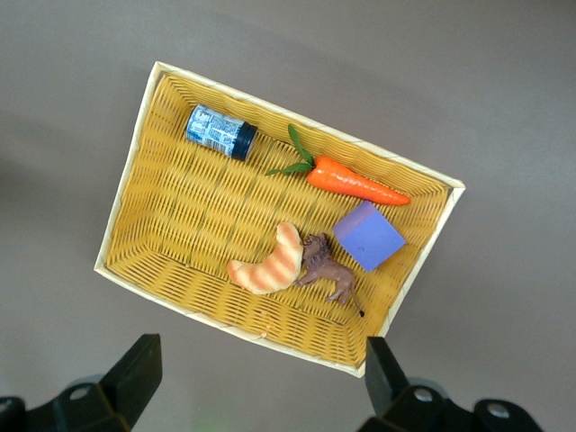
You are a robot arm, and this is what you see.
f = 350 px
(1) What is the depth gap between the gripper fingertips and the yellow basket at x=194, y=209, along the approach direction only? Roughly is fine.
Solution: About 0.34 metres
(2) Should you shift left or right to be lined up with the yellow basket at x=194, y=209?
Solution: Left
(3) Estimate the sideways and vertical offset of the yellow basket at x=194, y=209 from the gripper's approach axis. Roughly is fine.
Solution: Left by 0.12 metres, up by 0.03 metres
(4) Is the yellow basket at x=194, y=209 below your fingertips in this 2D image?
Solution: No
